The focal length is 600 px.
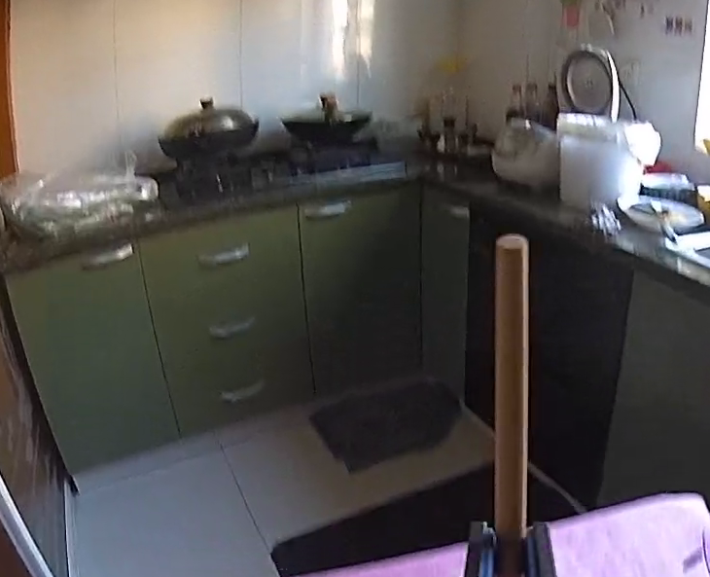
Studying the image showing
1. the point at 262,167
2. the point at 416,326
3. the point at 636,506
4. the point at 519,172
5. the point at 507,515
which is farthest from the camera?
the point at 416,326

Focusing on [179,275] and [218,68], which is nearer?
[179,275]

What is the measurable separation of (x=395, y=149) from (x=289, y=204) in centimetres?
56.9

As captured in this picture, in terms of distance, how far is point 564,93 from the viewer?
1701mm

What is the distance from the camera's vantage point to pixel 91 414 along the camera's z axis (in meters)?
1.70

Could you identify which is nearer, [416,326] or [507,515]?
[507,515]

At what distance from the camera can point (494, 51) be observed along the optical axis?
7.049 ft

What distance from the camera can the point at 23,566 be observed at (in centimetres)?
108.9

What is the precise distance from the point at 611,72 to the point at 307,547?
1.54m

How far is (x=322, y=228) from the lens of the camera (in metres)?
1.79

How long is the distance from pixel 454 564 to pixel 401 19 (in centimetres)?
218.3

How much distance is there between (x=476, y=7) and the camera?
221.1cm

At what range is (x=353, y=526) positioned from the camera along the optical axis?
152.6 cm

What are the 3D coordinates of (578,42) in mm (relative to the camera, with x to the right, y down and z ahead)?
(696, -866, 1818)

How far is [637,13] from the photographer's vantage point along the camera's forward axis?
1.57 metres

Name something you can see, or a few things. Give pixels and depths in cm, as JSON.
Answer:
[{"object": "pale wooden chopstick", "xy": [512, 381], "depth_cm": 12.0}]

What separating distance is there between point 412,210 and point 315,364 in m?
0.58

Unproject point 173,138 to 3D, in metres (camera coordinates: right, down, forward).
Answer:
(-0.564, -0.462, 1.732)
